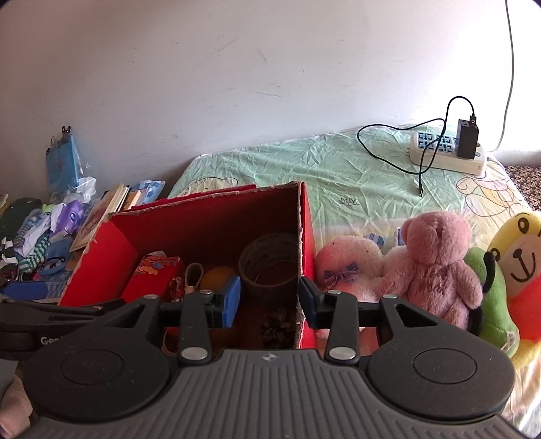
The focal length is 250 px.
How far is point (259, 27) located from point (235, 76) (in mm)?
135

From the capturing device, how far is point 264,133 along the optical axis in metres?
0.627

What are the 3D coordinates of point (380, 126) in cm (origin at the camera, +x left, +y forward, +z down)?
(-27.8, 56.3, -23.0)

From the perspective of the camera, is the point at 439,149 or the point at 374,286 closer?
the point at 374,286

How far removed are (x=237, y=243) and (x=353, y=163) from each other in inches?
11.69

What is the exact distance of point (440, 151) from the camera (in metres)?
0.395

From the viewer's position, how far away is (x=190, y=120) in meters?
0.622

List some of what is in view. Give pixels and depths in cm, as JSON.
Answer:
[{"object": "pink bear", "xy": [436, 267], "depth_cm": 18.3}]

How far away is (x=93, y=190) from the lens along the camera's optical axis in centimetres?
74.2

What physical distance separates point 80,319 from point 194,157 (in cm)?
65.6

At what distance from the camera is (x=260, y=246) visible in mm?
323

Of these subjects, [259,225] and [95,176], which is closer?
[259,225]

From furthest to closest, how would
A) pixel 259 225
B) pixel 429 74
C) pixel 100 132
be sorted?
pixel 100 132 > pixel 429 74 > pixel 259 225

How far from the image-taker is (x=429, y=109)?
19.70 inches

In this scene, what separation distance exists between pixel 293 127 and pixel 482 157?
45.1 centimetres

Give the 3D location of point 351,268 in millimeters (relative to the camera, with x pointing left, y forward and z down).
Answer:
(-83, 246, 52)

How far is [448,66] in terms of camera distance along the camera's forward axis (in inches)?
16.02

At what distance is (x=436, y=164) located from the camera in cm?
40.4
